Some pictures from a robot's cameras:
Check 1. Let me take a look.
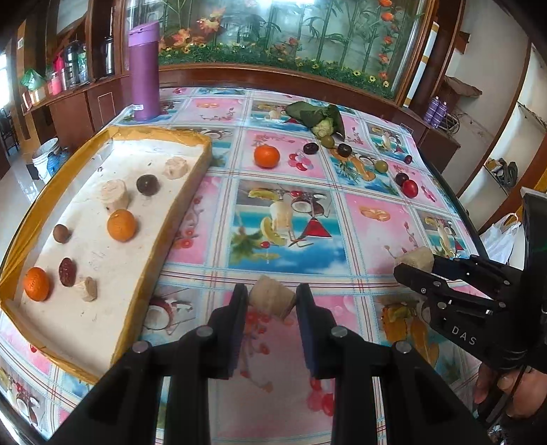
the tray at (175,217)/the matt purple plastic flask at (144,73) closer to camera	The tray.
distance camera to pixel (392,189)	34 centimetres.
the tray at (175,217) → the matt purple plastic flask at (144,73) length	34 centimetres.
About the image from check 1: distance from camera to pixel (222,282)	18 centimetres.
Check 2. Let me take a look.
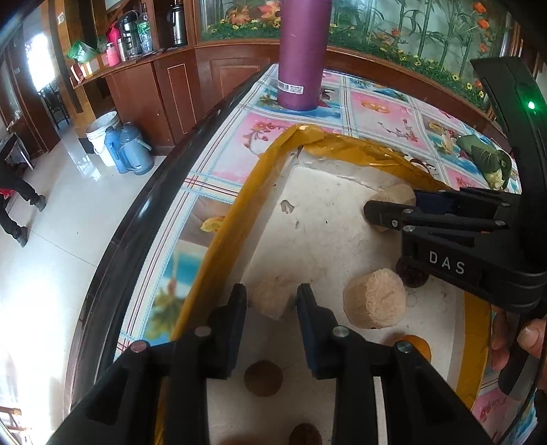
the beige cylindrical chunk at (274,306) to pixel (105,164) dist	190 centimetres.
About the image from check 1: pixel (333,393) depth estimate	13 centimetres.
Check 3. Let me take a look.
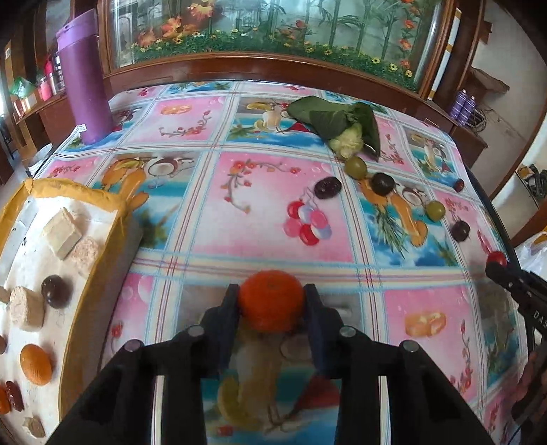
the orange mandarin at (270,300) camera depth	9 centimetres.
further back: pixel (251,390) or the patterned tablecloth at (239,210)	The patterned tablecloth at (239,210).
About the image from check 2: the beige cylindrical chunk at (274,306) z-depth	10 centimetres.
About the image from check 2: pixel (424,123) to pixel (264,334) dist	42 centimetres.
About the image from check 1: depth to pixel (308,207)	26 centimetres.
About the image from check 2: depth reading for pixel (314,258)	15 centimetres.
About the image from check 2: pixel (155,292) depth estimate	13 centimetres.
